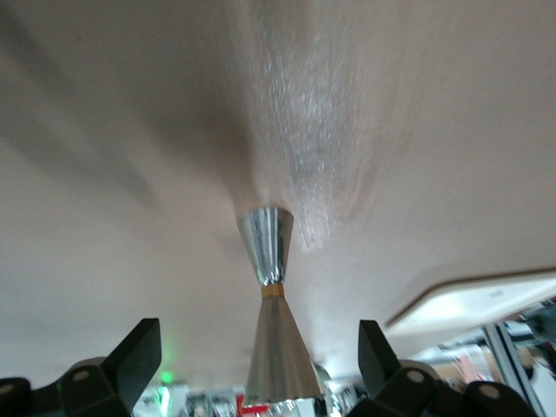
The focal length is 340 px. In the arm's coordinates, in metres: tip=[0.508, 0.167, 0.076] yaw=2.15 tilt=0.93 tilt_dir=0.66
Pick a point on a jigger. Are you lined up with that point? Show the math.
Jigger: pixel (273, 305)
Spot straight below the gripper: (245, 196)
Gap right in the image ≈ 0.009 m
Gap up in the image ≈ -0.031 m
Image right, in the arm's axes = (cos(yaw), sin(yaw)) = (cos(2.15), sin(2.15)) = (-0.547, 0.837)
Image up, in the arm's axes = (-sin(yaw), cos(yaw)) = (-0.837, -0.547)
Move = gap right × image right + gap up × image up = 0.009 × (-0.547, 0.837) + (-0.031) × (-0.837, -0.547) = (0.021, 0.024) m
New position = tip + move = (0.508, 0.167) + (0.021, 0.024) = (0.529, 0.191) m
Length of the move = √(0.021² + 0.024²) = 0.032 m
Lined up (within 0.02 m)? 0.032 ≥ 0.02, so no
